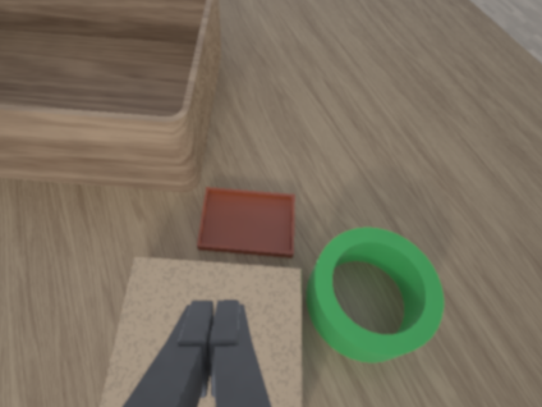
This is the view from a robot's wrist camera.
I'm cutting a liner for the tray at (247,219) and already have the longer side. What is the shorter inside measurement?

6.0 centimeters

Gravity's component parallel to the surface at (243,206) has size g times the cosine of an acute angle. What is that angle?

90°

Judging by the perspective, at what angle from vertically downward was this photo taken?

28°

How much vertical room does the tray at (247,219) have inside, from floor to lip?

0.9 centimeters

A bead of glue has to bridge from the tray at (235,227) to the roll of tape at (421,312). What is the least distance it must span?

2.2 centimeters

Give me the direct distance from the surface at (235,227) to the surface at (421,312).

18.1 centimeters

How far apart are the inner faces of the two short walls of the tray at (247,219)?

8.8 centimeters

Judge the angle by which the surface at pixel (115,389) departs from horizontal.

0°

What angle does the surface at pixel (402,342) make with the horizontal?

0°

